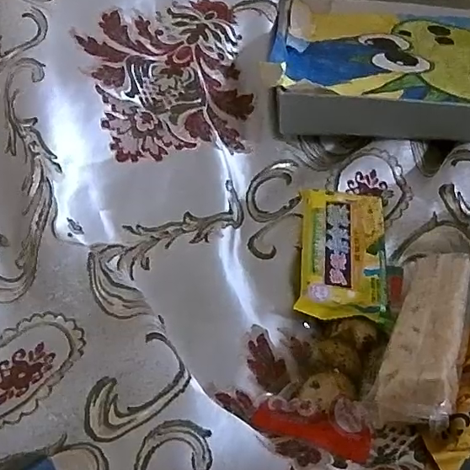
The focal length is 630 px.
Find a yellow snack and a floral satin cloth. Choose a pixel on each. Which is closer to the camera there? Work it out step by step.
Yellow snack: pixel (344, 227), depth ≈ 39.1 cm
Floral satin cloth: pixel (21, 223), depth ≈ 35.4 cm
Compare the depths: 35.4 < 39.1
Answer: floral satin cloth
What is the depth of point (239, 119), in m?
0.48
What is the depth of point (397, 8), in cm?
60.9
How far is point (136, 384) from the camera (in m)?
0.27
